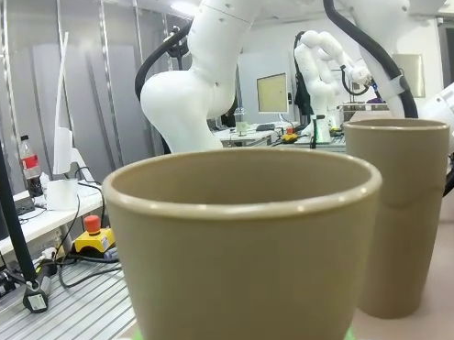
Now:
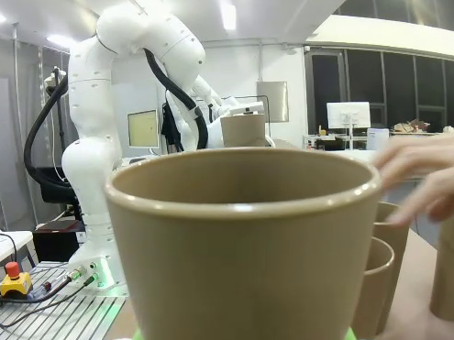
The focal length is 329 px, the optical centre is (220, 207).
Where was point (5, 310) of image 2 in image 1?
[76, 268]
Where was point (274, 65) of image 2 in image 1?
[408, 37]
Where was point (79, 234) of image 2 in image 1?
hidden
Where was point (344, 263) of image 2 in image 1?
on the gripper
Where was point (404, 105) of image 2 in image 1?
out of view
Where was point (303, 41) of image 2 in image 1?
[436, 12]
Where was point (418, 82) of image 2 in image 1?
out of view
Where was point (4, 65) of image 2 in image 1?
[125, 32]
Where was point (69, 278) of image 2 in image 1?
hidden
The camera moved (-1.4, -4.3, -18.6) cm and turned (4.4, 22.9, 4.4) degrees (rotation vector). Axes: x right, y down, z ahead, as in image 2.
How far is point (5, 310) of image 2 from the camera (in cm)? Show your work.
Match in image 1: (76, 268)
Lens distortion: too large to triangulate
Depth by eye ≈ 71.0 cm
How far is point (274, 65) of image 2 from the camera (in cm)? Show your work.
Match in image 1: (408, 37)
Lens distortion: too large to triangulate
Depth by eye ≈ 568.3 cm
